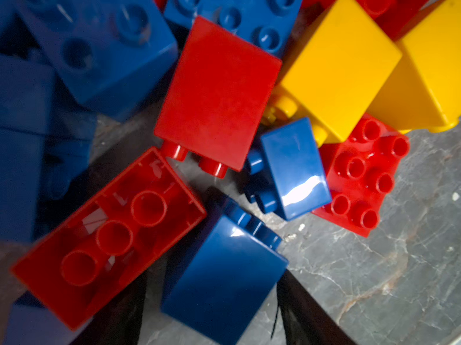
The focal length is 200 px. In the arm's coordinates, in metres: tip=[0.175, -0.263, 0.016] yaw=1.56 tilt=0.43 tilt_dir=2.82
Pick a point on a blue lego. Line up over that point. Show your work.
Blue lego: at (226, 267)
Where the gripper would land: (211, 278)
Error right in the image ~ 0.001 m
Error up in the image ~ 0.019 m
Image right, in the arm's axes = (cos(yaw), sin(yaw)) = (cos(1.56), sin(1.56)) = (0.011, 1.000)
Image up, in the arm's axes = (-sin(yaw), cos(yaw)) = (-1.000, 0.011)
Move = error right * image right + error up * image up = 0.001 * (0.011, 1.000) + 0.019 * (-1.000, 0.011) = (-0.019, 0.001) m
Target = tip + move = (0.175, -0.263) + (-0.019, 0.001) = (0.156, -0.262) m
Distance to move = sqrt((-0.019)**2 + 0.001**2) = 0.019 m
Lined up before the move (within 0.02 m)? 0.019 < 0.02, so yes
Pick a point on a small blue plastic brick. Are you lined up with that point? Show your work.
Small blue plastic brick: at (286, 187)
Where the gripper would land: (211, 278)
Error right in the image ~ 0.024 m
Error up in the image ~ 0.045 m
Image right, in the arm's axes = (cos(yaw), sin(yaw)) = (cos(1.56), sin(1.56)) = (0.011, 1.000)
Image up, in the arm's axes = (-sin(yaw), cos(yaw)) = (-1.000, 0.011)
Move = error right * image right + error up * image up = 0.024 * (0.011, 1.000) + 0.045 * (-1.000, 0.011) = (-0.045, 0.024) m
Target = tip + move = (0.175, -0.263) + (-0.045, 0.024) = (0.130, -0.239) m
Distance to move = sqrt((-0.045)**2 + 0.024**2) = 0.051 m
Lined up (within 0.02 m)? 0.051 >= 0.02, so no
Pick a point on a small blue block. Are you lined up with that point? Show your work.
Small blue block: at (32, 327)
Where the gripper would land: (211, 278)
Error right in the image ~ -0.072 m
Error up in the image ~ -0.007 m
Image right, in the arm's axes = (cos(yaw), sin(yaw)) = (cos(1.56), sin(1.56)) = (0.011, 1.000)
Image up, in the arm's axes = (-sin(yaw), cos(yaw)) = (-1.000, 0.011)
Move = error right * image right + error up * image up = -0.072 * (0.011, 1.000) + (-0.007) * (-1.000, 0.011) = (0.006, -0.072) m
Target = tip + move = (0.175, -0.263) + (0.006, -0.072) = (0.181, -0.335) m
Distance to move = sqrt(0.006**2 + (-0.072)**2) = 0.072 m
Lined up (within 0.02 m)? 0.072 >= 0.02, so no
